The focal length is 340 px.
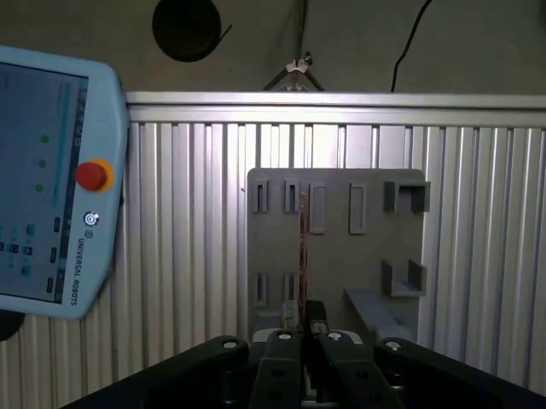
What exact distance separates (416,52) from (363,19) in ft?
0.719

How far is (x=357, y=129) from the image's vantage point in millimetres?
393

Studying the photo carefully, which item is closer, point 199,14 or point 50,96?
point 50,96

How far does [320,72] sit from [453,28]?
49.1 centimetres

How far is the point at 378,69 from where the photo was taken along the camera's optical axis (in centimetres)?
117.3

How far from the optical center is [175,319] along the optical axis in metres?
0.416

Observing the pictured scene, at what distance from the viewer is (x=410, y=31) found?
1.160m

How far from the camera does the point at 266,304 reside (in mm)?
401

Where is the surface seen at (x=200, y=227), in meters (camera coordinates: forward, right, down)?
(0.404, -0.087, 0.024)

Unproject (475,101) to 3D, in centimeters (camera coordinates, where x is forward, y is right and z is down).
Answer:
(38.6, 23.4, -12.3)

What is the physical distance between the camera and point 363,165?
0.395 meters

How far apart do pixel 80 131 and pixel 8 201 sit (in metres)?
0.117

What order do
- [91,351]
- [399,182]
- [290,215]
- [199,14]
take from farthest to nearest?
[199,14], [91,351], [290,215], [399,182]

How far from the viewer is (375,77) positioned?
117.6 centimetres

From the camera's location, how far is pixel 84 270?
377mm

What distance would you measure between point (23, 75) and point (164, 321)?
321 millimetres

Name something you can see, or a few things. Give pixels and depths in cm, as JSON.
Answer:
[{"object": "teach pendant", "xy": [51, 187], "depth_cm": 37.4}, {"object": "grey tray", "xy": [358, 256], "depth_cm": 39.7}]

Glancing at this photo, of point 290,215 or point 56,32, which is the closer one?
point 290,215
